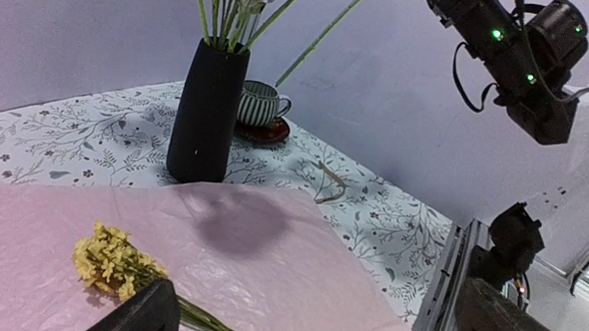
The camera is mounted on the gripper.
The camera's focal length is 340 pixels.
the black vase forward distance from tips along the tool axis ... 346 millimeters.
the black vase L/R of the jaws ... Left.
